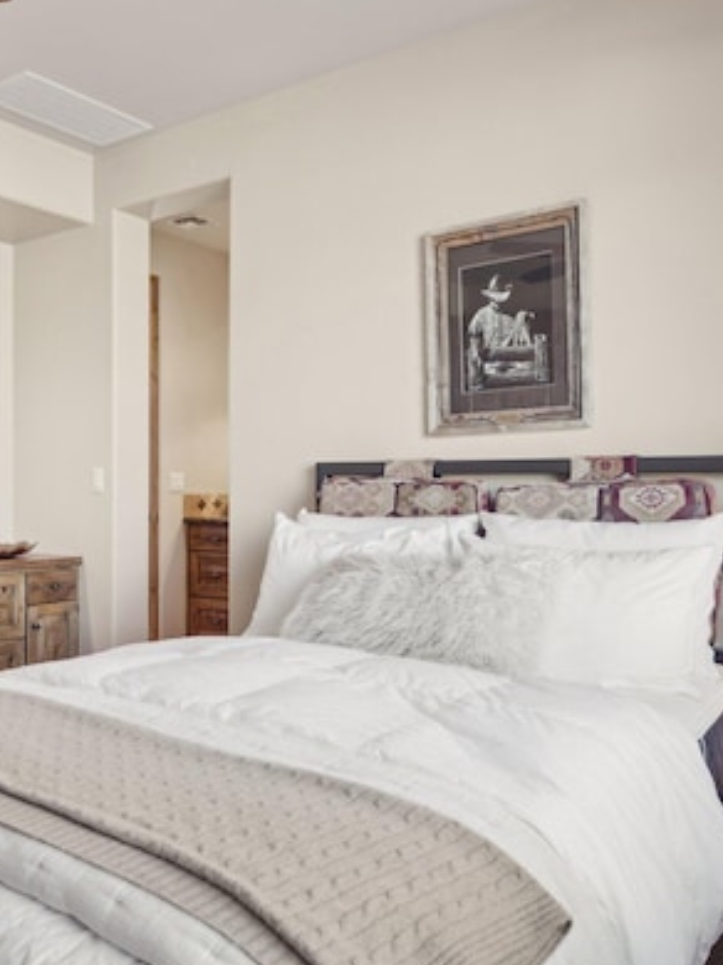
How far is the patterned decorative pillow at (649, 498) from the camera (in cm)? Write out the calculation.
Edge pixels: (599, 500), (714, 500)
True size ≈ 32.9 cm
Apparent size = 714 - 599 = 115 px
Focal length ≈ 910 px
Distance from the camera = focal length × true size / apparent size = 910 × 32.9 / 115 = 260.3 cm
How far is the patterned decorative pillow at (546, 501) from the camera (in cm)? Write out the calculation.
Edge pixels: (492, 497), (600, 502)
True size ≈ 33.3 cm
Apparent size = √((600 - 492)² + (502 - 497)²) = 108 px
Distance from the camera = focal length × true size / apparent size = 910 × 33.3 / 108 = 280.6 cm
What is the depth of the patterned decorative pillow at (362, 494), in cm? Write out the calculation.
Edge pixels: (317, 496), (395, 498)
True size ≈ 27.6 cm
Apparent size = √((395 - 317)² + (498 - 496)²) = 78 px
Distance from the camera = focal length × true size / apparent size = 910 × 27.6 / 78 = 322.0 cm
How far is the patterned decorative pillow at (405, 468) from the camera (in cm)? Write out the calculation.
Edge pixels: (383, 469), (433, 469)
True size ≈ 18.0 cm
Apparent size = 433 - 383 = 50 px
Distance from the camera = focal length × true size / apparent size = 910 × 18.0 / 50 = 327.6 cm
